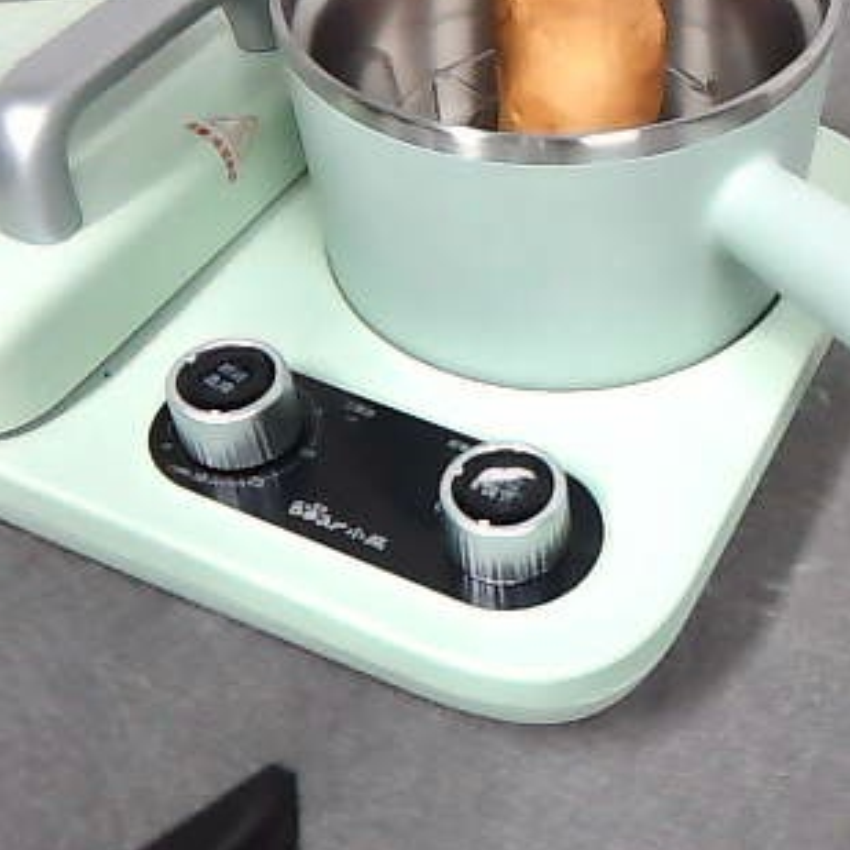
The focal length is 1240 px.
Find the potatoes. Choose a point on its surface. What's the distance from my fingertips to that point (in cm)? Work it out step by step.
Where the fingertips would meet: at (601, 802), depth ≈ 12.3 cm
Potatoes: at (576, 20), depth ≈ 34.3 cm
Ahead = object depth - fingertip depth = 34.3 - 12.3 = 22.0 cm
Right of the fingertips ≈ -0.5 cm
Down from the fingertips ≈ -16.3 cm
Distance = √(ahead² + right² + down²) = √(22.0² + (-0.5)² + (-16.3)²) = 27.4 cm
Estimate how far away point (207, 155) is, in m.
0.382
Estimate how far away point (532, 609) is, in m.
0.314
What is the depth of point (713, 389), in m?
0.365
